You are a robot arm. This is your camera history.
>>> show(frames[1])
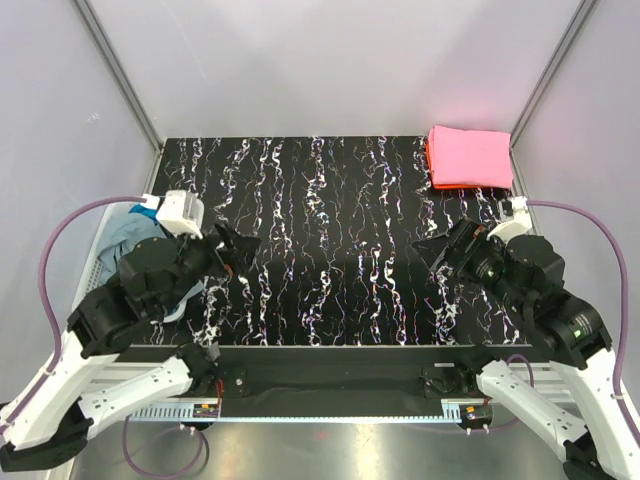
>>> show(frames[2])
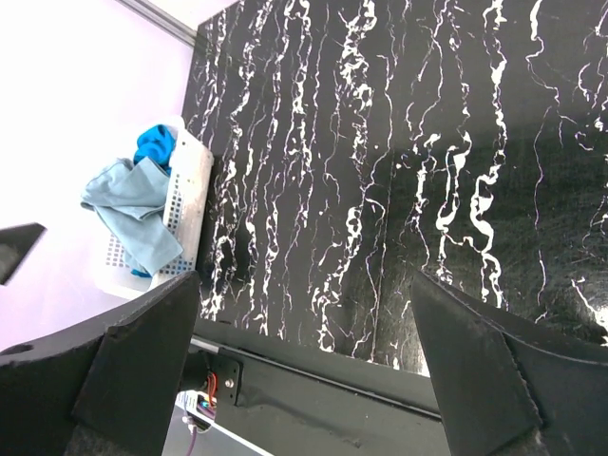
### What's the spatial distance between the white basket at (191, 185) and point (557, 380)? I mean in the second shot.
72.0 centimeters.

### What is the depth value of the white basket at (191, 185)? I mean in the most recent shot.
72.1 centimeters.

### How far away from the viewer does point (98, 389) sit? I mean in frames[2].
7.9 centimeters.

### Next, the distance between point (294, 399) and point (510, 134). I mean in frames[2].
44.1 centimeters.

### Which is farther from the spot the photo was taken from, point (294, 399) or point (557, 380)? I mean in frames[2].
Point (294, 399).

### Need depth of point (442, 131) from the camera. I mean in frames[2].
46.2 centimeters.

